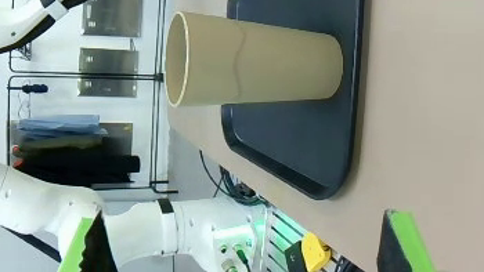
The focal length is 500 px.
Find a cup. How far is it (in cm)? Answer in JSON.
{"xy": [221, 60], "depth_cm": 42.1}
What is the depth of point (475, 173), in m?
0.318
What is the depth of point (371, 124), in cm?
43.4
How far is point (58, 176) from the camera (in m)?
3.911
